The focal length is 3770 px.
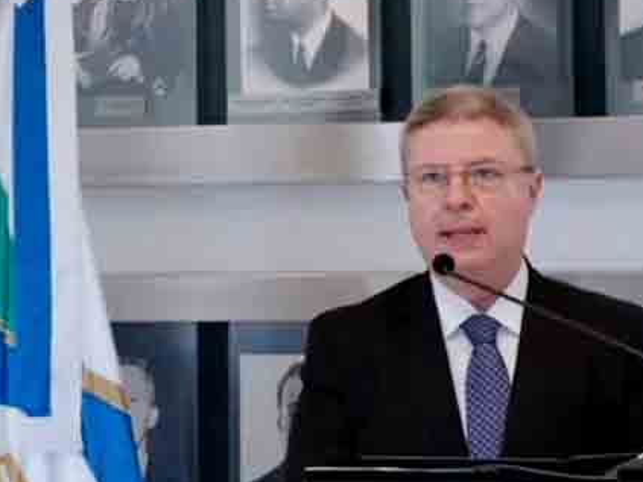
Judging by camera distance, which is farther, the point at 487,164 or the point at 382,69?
the point at 382,69

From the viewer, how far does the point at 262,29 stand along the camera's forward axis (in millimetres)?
5990

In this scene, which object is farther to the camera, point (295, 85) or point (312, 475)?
point (295, 85)

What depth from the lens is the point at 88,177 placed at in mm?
6022

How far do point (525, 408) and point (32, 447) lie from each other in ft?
2.52

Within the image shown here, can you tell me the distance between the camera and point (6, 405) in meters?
5.27

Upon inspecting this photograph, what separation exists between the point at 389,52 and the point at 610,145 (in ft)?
1.36

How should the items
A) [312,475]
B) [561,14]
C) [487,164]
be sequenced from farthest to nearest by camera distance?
[561,14] → [487,164] → [312,475]

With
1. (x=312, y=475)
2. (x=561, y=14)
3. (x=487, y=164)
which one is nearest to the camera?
(x=312, y=475)

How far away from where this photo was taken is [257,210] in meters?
6.08

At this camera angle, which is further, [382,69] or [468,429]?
[382,69]

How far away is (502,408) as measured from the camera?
16.1 ft

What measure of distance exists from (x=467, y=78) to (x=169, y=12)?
51cm

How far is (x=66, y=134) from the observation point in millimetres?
5324

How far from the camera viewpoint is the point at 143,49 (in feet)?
19.8

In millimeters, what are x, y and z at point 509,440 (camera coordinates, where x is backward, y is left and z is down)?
(-4818, -241, 255)

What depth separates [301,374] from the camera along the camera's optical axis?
5.23 meters

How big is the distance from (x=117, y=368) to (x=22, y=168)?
1.04ft

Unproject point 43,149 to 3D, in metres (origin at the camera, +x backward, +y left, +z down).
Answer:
(-5.30, 0.39, -0.13)

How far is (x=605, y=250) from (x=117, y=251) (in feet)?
2.71

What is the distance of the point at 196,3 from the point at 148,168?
28 centimetres

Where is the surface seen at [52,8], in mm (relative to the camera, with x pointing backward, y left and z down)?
(-5331, 380, -328)

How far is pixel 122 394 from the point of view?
5354mm
